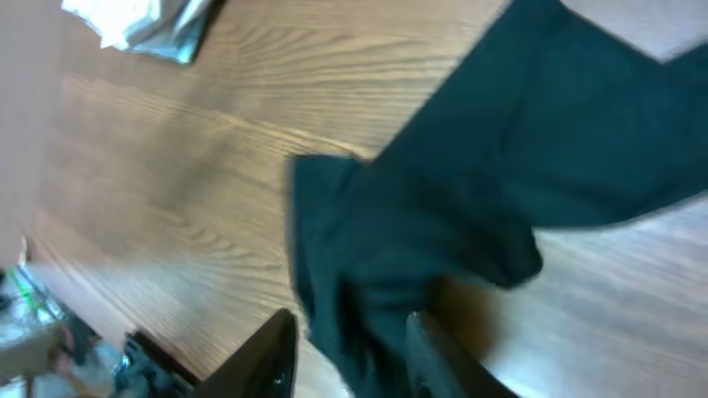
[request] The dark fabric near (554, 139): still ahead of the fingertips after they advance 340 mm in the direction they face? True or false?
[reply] False
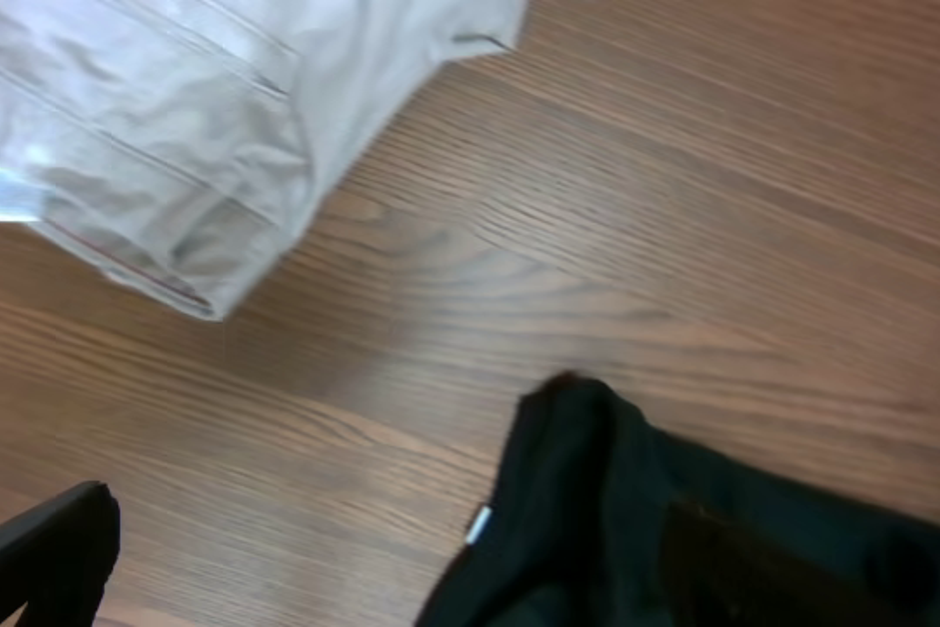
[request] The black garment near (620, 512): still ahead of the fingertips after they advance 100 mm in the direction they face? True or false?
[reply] True
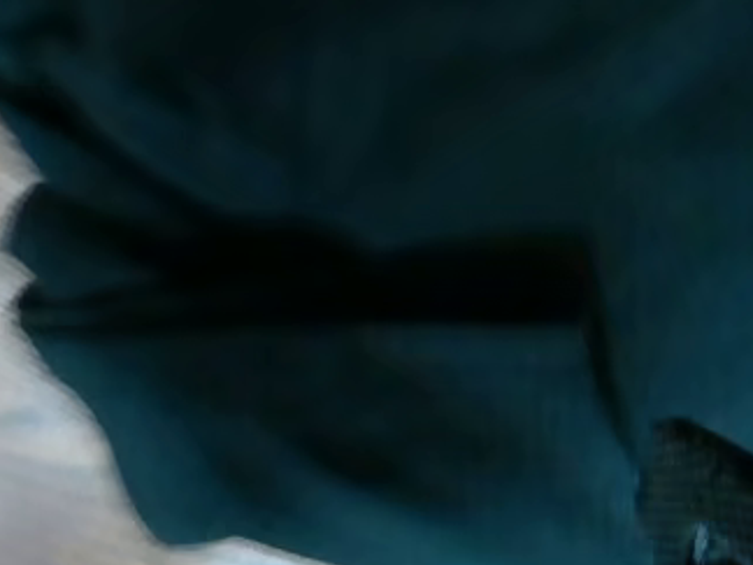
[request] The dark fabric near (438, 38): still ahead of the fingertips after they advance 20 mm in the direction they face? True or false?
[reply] True
